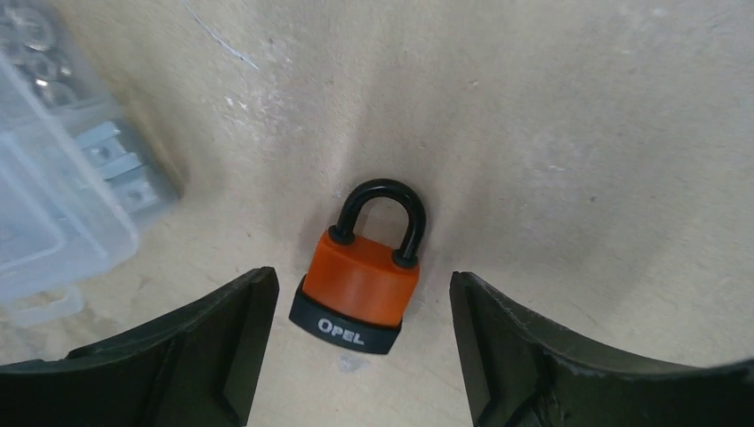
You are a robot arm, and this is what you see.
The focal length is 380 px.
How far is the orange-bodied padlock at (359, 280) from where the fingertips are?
roughly 0.005 m
